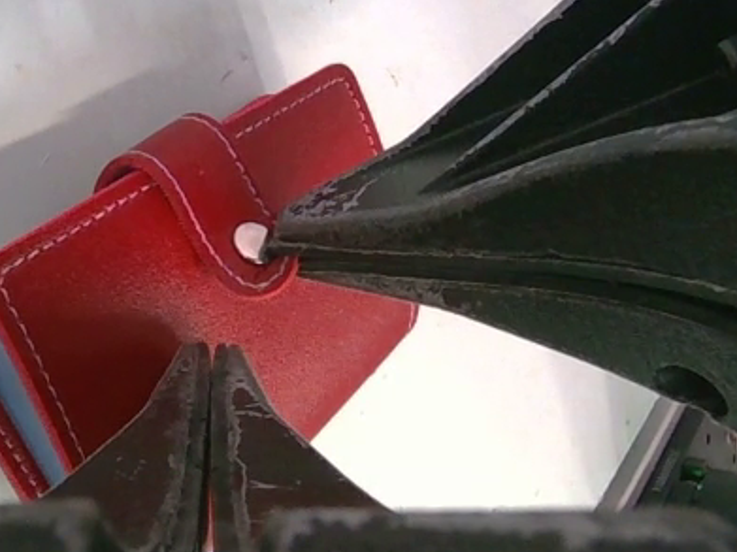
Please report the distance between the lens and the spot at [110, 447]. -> Looks like 3.6 inches.
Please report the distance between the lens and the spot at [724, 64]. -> Looks like 4.9 inches.
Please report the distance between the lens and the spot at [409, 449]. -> Looks like 9.8 inches.
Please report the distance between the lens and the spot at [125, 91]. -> Looks like 6.3 inches.
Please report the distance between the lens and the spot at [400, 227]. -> Looks like 5.0 inches.
